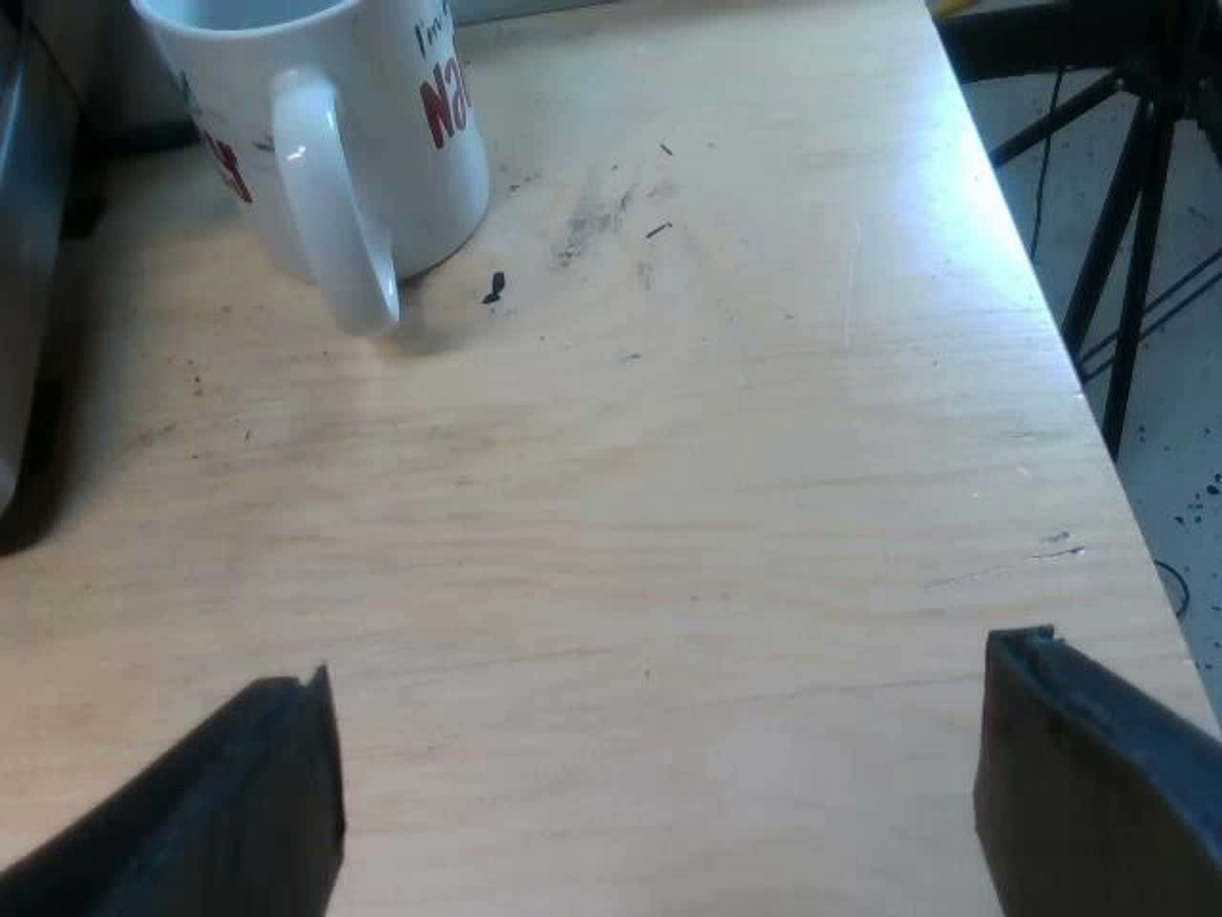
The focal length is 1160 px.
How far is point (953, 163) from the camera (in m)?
0.378
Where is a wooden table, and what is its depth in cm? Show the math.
Location: (728, 478)
Edges: (52, 458), (1108, 458)
Apparent span = 1108 − 52 = 1056 px
Real span ≈ 29.8 cm
Distance from the camera = focal length × real span ÷ apparent span = 1160 × 29.8 ÷ 1056 = 32.7 cm
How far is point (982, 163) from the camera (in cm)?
37.8
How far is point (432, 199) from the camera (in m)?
0.352
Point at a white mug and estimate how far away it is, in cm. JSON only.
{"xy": [337, 134], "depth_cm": 29.3}
